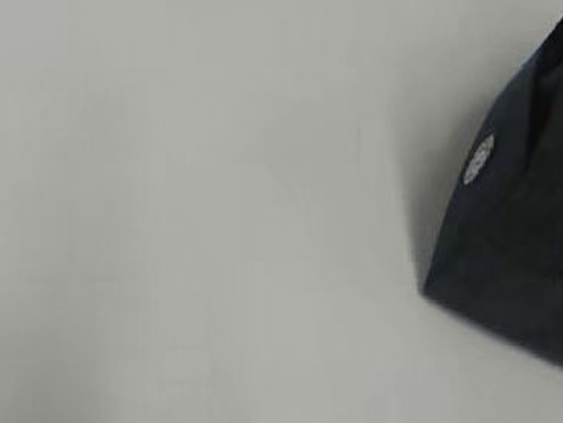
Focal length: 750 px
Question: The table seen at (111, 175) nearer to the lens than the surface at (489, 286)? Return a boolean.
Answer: false

